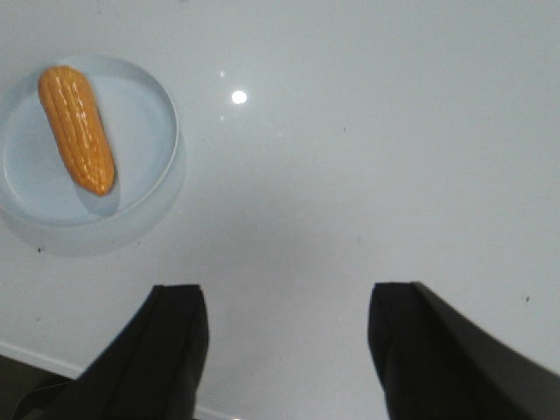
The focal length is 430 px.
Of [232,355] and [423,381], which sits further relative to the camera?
[232,355]

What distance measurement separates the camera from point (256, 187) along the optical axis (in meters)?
0.41

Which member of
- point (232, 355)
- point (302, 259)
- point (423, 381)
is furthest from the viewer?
point (302, 259)

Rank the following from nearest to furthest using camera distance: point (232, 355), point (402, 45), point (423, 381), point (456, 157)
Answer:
point (423, 381), point (232, 355), point (456, 157), point (402, 45)

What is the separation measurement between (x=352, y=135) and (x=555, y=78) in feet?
0.73

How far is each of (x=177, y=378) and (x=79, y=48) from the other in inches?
18.33

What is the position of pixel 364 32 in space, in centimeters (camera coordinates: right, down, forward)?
(9.4, -18.0, 46.7)

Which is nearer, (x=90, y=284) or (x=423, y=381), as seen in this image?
(x=423, y=381)

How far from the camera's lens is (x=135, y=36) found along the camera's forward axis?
0.46 m

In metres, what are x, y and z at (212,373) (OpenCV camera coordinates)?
(-0.054, 0.143, 0.358)

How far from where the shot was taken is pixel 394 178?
1.359ft

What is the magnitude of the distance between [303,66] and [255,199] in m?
0.15

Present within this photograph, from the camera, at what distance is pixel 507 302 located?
14.91 inches

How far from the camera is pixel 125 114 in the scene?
0.43 meters

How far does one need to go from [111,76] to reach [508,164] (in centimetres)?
40.6

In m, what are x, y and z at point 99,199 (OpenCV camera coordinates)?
(-0.166, -0.001, 0.405)

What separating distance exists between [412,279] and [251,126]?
21.0 cm

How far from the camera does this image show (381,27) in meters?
0.47

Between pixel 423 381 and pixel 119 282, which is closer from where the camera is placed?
pixel 423 381

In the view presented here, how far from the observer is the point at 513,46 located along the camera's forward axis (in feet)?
1.52

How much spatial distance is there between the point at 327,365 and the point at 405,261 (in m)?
0.11

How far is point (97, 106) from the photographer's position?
0.44 metres

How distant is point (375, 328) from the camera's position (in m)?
0.10
